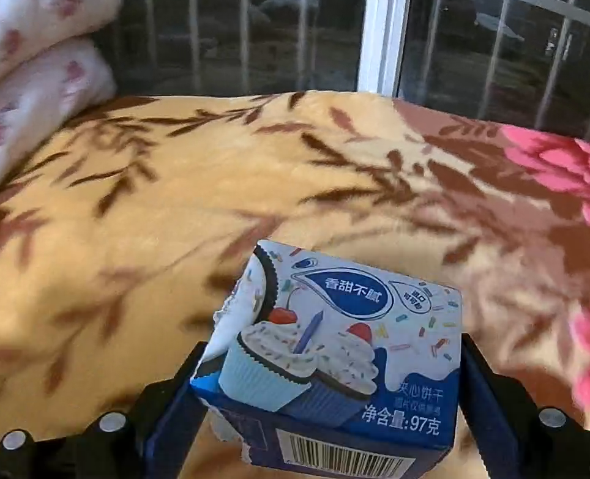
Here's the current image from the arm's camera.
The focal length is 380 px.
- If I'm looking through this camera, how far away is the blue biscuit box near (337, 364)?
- Close to 3.6 inches.
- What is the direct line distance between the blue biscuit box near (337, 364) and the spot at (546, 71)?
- Around 25.3 inches.
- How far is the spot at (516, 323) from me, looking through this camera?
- It's 9.8 inches away.
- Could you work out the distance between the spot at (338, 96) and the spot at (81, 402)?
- Roughly 17.7 inches in a straight line.
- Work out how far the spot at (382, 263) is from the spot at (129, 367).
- Close to 8.1 inches.
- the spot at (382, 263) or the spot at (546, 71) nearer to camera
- The spot at (382, 263) is nearer.
